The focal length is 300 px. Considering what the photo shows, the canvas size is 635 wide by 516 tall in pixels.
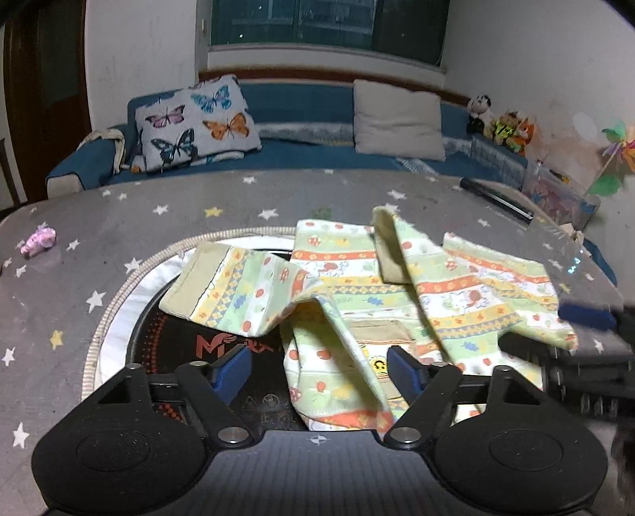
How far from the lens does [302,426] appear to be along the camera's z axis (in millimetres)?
175

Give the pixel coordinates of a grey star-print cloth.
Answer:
(60, 278)

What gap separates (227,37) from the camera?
1.693 metres

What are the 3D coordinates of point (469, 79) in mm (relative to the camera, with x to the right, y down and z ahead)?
(1237, -1648, 1786)

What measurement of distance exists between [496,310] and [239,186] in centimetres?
37.1

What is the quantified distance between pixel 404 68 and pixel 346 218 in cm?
247.2

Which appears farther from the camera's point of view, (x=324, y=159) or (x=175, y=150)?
(x=324, y=159)

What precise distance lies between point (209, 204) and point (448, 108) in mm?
1944

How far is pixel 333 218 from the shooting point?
0.364 meters

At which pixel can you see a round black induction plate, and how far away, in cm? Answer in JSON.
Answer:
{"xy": [175, 337], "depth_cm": 21.7}

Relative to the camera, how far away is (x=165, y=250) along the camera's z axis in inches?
11.44

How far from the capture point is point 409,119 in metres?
1.529

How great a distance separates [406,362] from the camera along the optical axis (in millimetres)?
112

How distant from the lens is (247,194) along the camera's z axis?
392 mm

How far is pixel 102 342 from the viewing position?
19.6cm

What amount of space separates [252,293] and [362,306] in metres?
0.098

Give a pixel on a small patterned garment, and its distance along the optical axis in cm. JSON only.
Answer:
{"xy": [349, 294], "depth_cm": 26.7}

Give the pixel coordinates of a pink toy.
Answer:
(38, 240)

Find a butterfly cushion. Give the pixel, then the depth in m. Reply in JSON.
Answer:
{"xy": [195, 123], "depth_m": 1.216}

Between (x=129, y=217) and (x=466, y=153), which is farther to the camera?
(x=466, y=153)

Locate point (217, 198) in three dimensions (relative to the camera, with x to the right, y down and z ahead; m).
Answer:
(-0.143, -0.111, 0.382)

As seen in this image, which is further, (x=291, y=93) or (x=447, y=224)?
(x=291, y=93)
